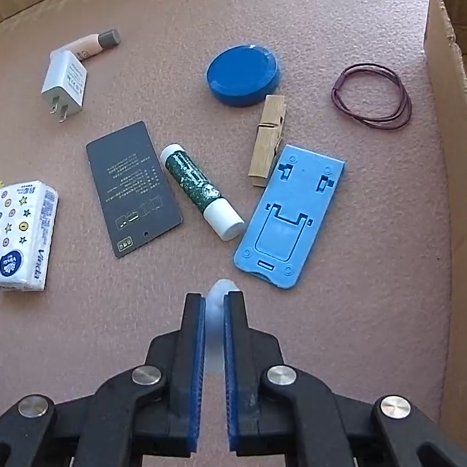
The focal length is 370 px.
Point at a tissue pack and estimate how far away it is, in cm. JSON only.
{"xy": [15, 248], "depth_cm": 21.5}
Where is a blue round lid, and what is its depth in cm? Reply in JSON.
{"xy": [242, 74], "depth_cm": 23.2}
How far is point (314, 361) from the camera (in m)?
0.16
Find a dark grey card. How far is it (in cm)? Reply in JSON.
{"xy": [137, 200], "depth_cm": 23.2}
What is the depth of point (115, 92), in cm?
28.3
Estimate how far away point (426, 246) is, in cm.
16.7
